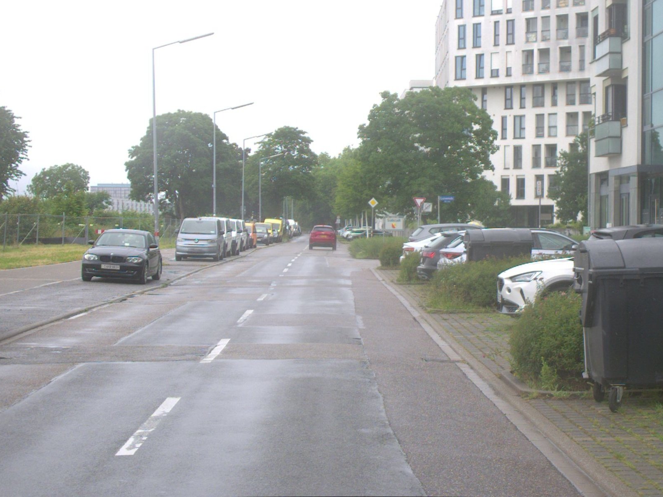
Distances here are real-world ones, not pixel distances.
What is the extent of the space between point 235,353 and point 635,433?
24.5ft

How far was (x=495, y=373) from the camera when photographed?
16656mm

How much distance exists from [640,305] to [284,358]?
626cm

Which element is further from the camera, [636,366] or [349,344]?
[349,344]

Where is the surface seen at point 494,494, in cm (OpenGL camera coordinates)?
(99, -149, -861)

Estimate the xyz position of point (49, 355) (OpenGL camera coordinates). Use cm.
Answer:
(-353, -134, -1782)

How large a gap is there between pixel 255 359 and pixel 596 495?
852 cm

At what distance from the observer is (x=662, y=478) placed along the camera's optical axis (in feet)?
30.8

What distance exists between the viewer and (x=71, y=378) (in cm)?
1512

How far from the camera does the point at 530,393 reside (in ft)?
45.9

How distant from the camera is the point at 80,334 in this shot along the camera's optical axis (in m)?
21.0

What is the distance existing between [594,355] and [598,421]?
0.69 meters

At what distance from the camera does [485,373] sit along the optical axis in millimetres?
16697

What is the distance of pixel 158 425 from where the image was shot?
11548mm

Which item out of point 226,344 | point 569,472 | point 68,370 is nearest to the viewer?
point 569,472

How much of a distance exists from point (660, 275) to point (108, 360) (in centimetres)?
763

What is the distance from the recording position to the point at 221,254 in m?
62.2

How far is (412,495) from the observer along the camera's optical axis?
8417 mm

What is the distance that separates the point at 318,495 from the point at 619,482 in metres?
2.18

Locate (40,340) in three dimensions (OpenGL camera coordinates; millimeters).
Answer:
(-4089, -1288, -20030)

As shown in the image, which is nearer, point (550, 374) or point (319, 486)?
point (319, 486)

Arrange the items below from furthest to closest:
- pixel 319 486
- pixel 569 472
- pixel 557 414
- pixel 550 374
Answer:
pixel 550 374 > pixel 557 414 > pixel 569 472 > pixel 319 486

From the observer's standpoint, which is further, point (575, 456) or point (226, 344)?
point (226, 344)
